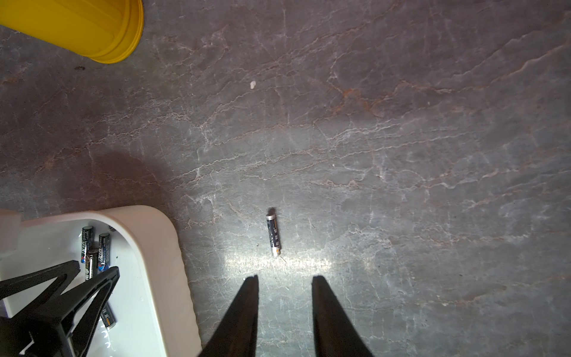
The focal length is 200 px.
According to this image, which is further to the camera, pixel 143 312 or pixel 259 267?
pixel 143 312

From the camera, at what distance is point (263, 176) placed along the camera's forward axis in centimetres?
21.5

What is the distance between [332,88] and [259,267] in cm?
19.6

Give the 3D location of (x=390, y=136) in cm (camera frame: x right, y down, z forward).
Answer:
(10.5, -3.5, 19.4)

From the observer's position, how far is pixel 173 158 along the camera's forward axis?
0.225m

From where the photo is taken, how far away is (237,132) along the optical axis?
21.3 centimetres

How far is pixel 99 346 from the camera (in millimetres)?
260

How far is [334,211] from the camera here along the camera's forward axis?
0.210m

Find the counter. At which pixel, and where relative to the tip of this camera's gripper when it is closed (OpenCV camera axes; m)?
(401, 154), offset (0.116, -0.069, 0.099)

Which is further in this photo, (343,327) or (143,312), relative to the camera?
(143,312)

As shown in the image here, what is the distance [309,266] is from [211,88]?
207mm

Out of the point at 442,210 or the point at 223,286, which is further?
the point at 223,286

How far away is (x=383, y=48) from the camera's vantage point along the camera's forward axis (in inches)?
7.29

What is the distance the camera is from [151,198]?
235 millimetres

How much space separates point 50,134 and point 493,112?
0.476 m

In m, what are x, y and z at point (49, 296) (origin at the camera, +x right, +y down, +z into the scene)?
(-0.219, 0.107, 0.188)

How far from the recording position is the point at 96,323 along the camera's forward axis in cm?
18.5

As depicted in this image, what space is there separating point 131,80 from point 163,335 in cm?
24.1
